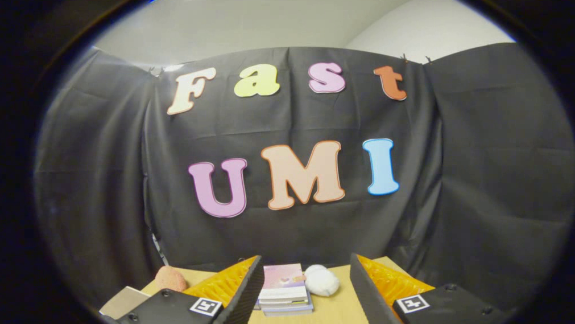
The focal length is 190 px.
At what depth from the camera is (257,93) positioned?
32.82 inches

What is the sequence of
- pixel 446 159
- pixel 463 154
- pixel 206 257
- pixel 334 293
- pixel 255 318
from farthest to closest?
pixel 206 257 > pixel 446 159 > pixel 463 154 > pixel 334 293 > pixel 255 318

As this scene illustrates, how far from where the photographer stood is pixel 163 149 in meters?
0.84

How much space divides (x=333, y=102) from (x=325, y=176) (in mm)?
394

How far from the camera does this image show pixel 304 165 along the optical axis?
0.80m

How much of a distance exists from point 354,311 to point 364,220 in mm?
486

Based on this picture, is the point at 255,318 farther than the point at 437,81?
No

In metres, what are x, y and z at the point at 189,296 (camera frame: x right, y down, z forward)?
(-0.054, 0.072, 0.059)

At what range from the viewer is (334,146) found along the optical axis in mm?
797

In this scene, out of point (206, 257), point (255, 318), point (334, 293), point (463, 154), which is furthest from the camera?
point (206, 257)

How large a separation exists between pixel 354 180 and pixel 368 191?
8.8cm

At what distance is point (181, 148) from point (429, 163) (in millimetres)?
1243

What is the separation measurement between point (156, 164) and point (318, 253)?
98.9 cm

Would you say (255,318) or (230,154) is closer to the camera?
(255,318)

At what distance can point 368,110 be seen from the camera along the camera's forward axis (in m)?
0.79

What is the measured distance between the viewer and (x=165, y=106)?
33.65 inches

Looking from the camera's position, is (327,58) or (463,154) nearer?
(463,154)

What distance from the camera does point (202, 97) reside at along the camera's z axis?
2.785 feet

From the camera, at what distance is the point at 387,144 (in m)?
0.78

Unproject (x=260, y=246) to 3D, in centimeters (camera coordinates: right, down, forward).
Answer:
(-13.8, 45.2, 79.2)

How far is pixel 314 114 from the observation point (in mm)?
809

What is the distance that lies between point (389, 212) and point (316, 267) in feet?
1.51

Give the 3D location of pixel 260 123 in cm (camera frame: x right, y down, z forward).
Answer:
(-12.3, -20.1, 82.3)
